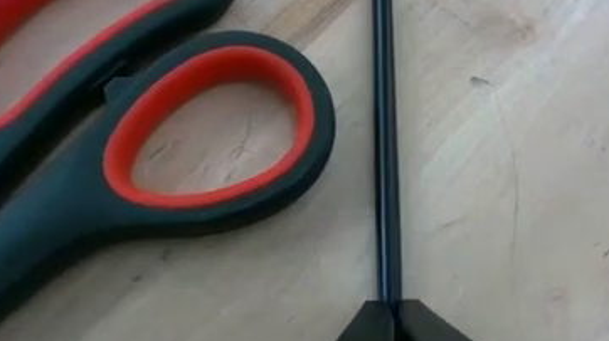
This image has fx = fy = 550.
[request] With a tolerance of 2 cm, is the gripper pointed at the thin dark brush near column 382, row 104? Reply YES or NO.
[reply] NO
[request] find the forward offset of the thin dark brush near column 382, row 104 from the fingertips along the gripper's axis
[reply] 2.2 cm ahead.
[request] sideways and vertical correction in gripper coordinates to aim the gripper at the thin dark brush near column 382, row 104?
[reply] You'd move 0.2 cm left and 4.0 cm up.
